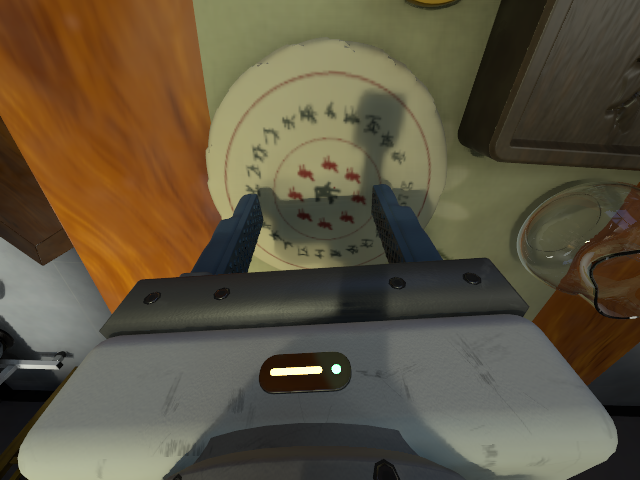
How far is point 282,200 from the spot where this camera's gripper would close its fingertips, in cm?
3.4

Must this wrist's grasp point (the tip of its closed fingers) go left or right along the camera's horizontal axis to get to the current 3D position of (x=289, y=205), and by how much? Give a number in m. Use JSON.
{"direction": "left", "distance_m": 0.020}

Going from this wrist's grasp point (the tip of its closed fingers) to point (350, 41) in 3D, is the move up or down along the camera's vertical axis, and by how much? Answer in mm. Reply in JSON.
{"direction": "up", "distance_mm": 93}

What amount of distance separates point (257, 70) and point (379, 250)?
15.3 cm

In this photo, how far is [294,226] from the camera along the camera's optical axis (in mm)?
197

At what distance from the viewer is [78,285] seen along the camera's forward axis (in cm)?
122.5

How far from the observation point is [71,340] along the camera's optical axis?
1.45 m

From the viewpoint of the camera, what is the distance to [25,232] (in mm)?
588

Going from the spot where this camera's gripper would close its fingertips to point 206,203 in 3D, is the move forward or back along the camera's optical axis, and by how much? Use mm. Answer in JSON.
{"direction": "forward", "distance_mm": 51}

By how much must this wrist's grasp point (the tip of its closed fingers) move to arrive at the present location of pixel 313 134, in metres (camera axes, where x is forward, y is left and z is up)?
(-0.002, 0.002, 0.044)

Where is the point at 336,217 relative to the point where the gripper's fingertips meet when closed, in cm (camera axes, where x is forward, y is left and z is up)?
(3.0, -1.5, -0.6)

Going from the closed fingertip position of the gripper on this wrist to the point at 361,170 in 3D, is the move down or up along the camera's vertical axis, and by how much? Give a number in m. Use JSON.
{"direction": "up", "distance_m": 0.024}

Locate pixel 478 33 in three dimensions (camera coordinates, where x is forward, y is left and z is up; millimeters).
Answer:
(153, -96, 125)

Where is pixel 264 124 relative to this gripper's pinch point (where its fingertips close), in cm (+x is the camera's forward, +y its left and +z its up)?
(-0.3, 3.2, 4.9)

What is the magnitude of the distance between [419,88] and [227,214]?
158 mm

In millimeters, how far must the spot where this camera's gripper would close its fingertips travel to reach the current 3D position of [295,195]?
27

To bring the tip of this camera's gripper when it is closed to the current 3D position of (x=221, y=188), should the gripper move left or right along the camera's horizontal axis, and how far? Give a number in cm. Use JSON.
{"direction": "left", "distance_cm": 6.9}

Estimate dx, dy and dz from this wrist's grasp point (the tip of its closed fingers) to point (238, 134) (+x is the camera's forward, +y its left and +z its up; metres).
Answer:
(0.001, 0.050, 0.045)

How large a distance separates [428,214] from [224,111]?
0.535 ft

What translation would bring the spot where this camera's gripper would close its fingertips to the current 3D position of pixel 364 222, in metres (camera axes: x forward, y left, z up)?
(0.033, -0.037, -0.010)
